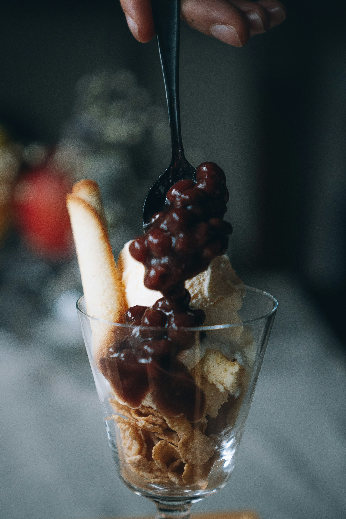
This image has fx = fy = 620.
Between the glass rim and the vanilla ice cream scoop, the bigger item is the glass rim.
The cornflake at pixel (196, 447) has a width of 1.4 cm.
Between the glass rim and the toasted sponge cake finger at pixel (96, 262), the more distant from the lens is the toasted sponge cake finger.
